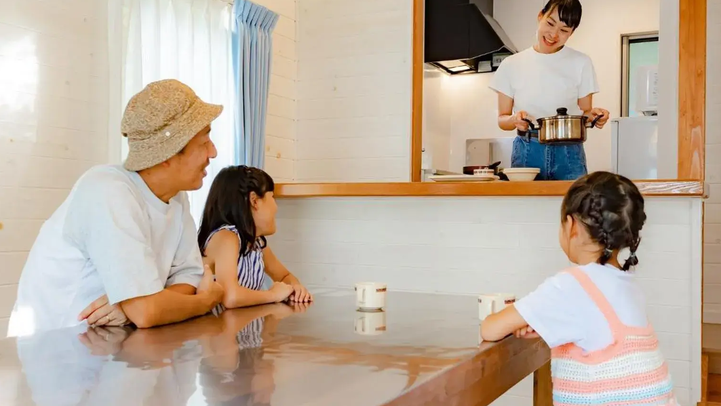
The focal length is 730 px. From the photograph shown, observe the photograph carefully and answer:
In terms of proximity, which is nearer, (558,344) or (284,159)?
(558,344)

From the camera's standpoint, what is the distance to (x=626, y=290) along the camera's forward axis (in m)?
1.59

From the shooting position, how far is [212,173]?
3795mm

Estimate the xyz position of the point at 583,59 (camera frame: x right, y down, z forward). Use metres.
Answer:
(1.26, -0.81, 4.18)

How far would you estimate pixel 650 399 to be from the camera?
1.56 metres

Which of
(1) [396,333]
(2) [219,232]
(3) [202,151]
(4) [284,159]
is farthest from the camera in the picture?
(4) [284,159]

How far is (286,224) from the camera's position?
3620mm

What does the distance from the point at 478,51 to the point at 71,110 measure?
140 inches

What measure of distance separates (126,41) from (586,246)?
2.34m

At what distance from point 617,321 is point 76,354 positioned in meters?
1.07

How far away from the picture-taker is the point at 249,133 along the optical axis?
395 centimetres

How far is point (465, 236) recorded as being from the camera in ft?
10.6

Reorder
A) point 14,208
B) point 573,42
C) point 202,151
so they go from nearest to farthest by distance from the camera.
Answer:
1. point 202,151
2. point 14,208
3. point 573,42

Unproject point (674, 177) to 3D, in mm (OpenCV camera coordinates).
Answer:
(1459, -117, 3432)

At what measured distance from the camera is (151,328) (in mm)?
1537

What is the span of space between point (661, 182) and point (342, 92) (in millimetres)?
2433

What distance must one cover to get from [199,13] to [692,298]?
263cm

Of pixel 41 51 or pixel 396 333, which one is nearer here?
pixel 396 333

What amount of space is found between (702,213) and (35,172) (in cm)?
261

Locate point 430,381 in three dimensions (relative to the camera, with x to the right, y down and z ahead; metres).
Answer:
(0.10, 0.25, 1.03)

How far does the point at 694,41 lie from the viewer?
2980mm

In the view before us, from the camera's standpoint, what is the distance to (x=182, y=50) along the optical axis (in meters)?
3.57

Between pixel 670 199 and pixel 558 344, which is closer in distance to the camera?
pixel 558 344
